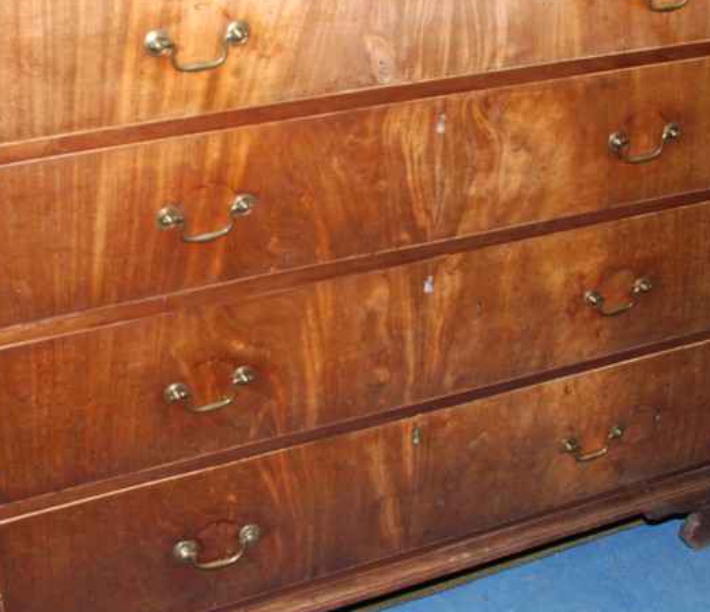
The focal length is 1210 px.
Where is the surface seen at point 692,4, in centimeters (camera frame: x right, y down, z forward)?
(42, -38, 151)

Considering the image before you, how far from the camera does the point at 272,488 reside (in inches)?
64.3

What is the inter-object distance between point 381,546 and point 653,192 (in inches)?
25.2

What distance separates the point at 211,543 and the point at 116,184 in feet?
1.83

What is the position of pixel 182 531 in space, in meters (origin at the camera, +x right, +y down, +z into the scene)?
(-0.23, 0.30, 1.61)

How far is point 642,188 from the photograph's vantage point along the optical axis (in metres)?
1.63

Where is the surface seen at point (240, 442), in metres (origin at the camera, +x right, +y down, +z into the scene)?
(-0.15, 0.18, 1.57)

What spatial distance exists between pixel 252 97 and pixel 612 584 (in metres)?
1.10

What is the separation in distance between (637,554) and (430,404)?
0.61m

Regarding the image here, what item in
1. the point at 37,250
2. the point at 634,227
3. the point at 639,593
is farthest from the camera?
the point at 639,593

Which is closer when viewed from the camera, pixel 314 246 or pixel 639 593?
pixel 314 246

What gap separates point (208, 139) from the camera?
1.34m

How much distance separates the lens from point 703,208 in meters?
1.70

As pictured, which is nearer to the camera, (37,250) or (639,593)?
(37,250)

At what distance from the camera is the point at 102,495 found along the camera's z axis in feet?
5.00

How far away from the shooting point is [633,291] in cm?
172

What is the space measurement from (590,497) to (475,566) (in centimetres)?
21

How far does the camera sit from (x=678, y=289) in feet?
5.76

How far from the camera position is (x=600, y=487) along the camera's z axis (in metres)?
1.92

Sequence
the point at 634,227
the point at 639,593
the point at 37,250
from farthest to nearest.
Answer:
1. the point at 639,593
2. the point at 634,227
3. the point at 37,250

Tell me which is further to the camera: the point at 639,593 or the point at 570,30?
the point at 639,593

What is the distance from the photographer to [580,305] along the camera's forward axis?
1.70m

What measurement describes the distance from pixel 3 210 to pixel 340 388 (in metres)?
0.52
